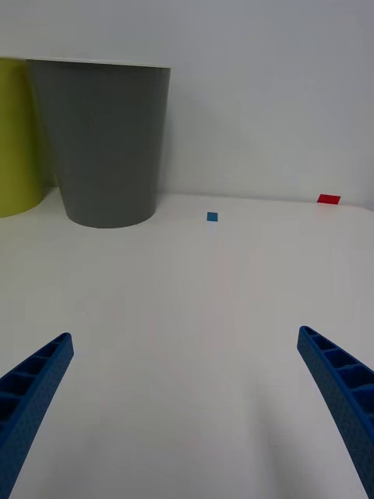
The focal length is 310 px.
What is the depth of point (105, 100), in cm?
37.5
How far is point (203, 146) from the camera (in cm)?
58.7
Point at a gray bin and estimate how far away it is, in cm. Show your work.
Pixel: (105, 139)
Endpoints: (88, 226), (98, 64)
Size in the image = √((98 − 88)² + (226 − 64)²) = 162 px
Real size ≈ 22.5 cm
Distance = focal length × real size ÷ size in the image = 310 × 22.5 ÷ 162 = 43.1 cm
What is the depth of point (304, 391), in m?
0.25
